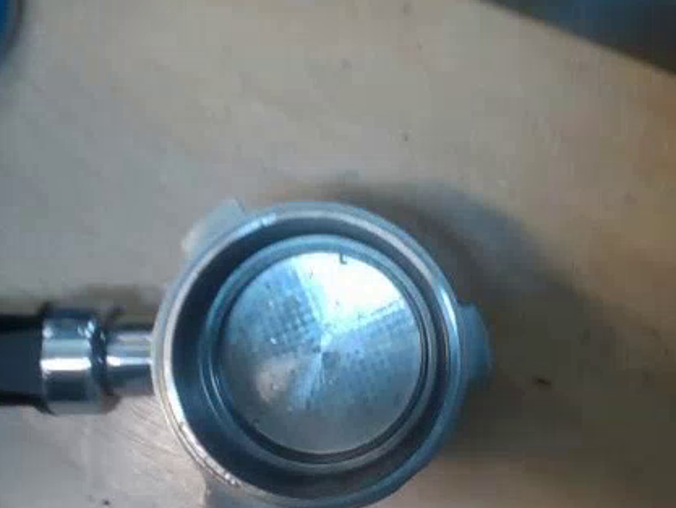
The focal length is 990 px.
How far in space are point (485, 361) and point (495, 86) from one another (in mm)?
61

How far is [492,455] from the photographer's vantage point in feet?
0.70

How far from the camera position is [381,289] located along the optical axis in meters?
0.20

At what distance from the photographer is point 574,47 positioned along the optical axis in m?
0.21

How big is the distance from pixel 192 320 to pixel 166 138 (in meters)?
0.06

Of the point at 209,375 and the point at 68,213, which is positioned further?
the point at 68,213

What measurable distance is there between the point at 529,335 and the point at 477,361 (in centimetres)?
3.2

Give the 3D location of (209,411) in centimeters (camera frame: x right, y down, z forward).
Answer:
(-2.4, 3.0, 18.8)

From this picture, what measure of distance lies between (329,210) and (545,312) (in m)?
0.06

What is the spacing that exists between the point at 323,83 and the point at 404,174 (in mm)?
27

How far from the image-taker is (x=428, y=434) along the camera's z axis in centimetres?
17.7

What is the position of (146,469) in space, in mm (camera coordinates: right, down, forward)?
(-44, 49, 227)

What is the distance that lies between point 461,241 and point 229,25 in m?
0.07

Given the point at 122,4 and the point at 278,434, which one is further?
the point at 122,4

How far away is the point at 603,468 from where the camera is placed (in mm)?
208

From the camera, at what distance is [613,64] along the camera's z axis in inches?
8.22

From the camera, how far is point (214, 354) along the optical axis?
0.20m

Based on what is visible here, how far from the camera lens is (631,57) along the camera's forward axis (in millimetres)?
208

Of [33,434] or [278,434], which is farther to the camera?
[33,434]

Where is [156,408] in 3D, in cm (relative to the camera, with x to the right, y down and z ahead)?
(-4.2, 3.5, 22.7)

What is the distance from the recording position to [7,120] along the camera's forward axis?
0.770 feet
